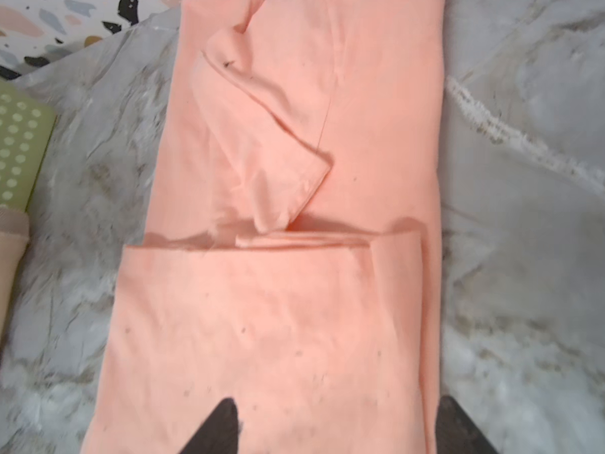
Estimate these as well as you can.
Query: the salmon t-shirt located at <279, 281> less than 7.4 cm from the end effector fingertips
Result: No
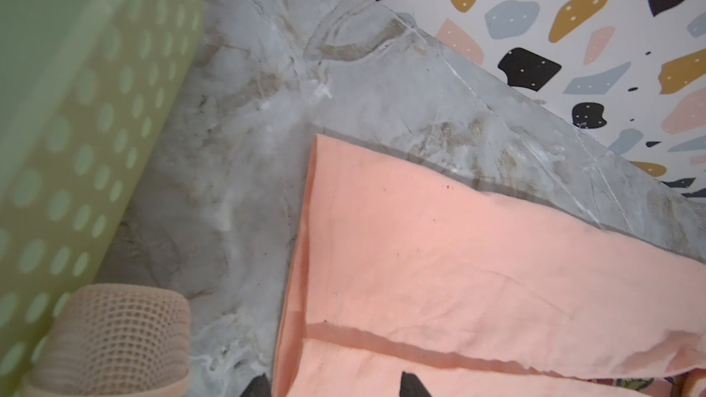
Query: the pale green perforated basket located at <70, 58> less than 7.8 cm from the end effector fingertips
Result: No
